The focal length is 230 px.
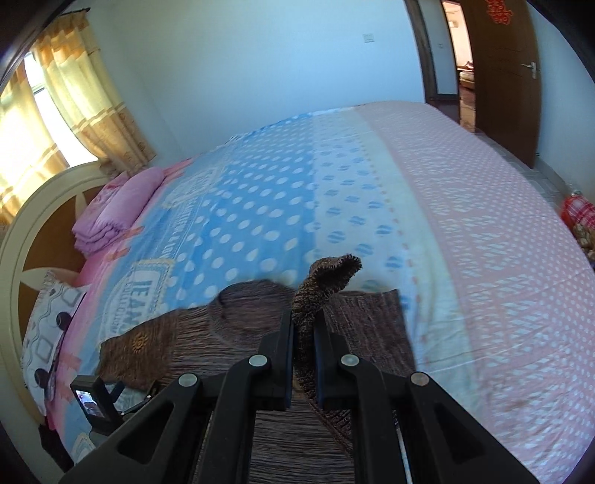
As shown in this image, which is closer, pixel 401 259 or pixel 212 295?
pixel 401 259

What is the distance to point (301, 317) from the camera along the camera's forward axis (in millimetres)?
114

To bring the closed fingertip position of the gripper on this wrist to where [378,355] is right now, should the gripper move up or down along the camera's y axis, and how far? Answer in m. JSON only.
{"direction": "down", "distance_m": 0.096}

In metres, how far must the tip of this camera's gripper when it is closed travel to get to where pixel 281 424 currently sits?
0.224

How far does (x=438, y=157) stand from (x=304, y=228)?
44.1cm

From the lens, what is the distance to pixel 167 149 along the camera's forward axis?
1725mm

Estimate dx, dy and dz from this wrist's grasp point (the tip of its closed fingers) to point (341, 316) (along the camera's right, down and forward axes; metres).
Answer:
(0.059, 0.050, 0.190)

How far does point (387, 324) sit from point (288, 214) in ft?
1.091

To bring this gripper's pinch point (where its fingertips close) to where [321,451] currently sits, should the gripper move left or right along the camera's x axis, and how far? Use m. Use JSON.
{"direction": "right", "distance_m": 0.025}

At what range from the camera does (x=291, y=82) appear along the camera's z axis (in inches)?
59.67

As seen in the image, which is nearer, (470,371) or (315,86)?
(470,371)

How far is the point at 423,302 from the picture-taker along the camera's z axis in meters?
0.304

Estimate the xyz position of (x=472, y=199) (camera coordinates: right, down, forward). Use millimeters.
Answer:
(383, -126, 389)

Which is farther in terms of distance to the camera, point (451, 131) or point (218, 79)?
point (218, 79)

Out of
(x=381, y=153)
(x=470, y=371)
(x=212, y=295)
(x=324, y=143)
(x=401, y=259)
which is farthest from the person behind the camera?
(x=324, y=143)

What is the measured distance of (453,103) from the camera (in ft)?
7.673

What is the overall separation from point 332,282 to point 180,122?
94.13 inches

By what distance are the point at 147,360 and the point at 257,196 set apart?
50.9 centimetres

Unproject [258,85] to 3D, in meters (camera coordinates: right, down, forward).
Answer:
(-0.358, -1.465, 1.529)

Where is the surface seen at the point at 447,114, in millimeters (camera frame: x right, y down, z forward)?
(2256, -2185, 2445)

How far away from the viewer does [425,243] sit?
1.196 ft

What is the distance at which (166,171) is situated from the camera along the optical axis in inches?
48.86

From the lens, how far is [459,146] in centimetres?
53.1

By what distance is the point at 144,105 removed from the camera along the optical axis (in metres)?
1.367

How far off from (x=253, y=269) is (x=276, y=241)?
77 millimetres

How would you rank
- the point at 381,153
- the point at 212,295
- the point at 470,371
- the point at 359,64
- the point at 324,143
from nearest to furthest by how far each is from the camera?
the point at 470,371 < the point at 212,295 < the point at 381,153 < the point at 324,143 < the point at 359,64

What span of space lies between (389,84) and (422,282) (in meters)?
1.992
